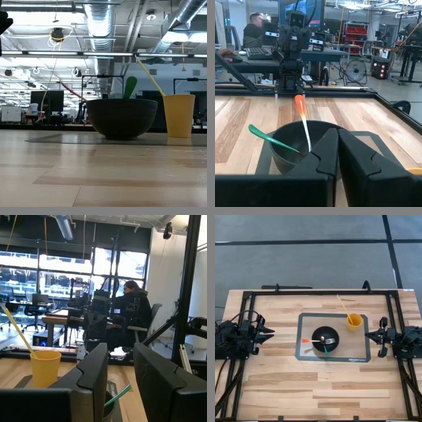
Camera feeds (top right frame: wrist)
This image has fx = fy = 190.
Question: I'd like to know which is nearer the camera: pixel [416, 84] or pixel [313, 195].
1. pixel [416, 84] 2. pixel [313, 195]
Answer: 2

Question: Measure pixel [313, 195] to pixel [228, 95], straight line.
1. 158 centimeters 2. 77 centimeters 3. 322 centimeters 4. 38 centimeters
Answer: 2

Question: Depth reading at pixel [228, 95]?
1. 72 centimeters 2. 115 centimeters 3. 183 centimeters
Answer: 1

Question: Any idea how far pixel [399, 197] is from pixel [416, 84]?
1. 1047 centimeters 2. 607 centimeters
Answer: 2

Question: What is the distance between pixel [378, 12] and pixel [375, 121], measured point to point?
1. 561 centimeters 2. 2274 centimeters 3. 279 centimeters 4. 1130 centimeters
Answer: 1

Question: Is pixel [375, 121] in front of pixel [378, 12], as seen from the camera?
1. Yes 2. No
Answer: 1

